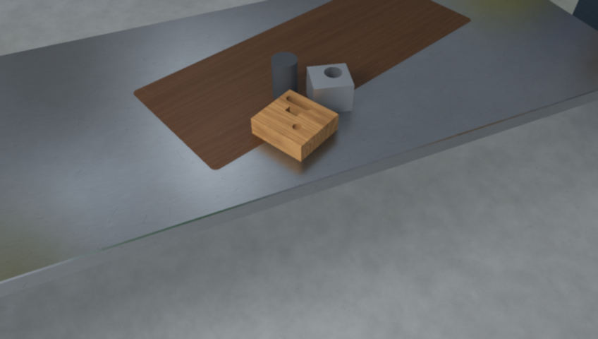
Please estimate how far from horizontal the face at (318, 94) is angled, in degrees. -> 90 degrees.
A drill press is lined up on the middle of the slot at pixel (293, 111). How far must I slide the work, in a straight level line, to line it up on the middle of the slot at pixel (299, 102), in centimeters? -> 2.3 cm.
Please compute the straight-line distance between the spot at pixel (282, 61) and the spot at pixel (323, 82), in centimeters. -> 7.6 cm.
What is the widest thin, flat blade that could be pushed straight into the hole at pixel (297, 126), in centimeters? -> 1.4 cm.
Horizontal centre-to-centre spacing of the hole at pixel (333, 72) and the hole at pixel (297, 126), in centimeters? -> 12.3 cm.
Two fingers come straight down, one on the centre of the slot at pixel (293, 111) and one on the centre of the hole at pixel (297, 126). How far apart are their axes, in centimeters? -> 3.6 cm.
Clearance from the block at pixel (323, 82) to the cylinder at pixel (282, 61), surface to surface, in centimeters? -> 1.5 cm.
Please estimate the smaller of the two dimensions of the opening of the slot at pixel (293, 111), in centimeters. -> 1.3 cm.
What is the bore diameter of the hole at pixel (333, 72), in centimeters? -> 3.0 cm.
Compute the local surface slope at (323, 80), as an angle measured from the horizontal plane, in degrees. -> 0 degrees.
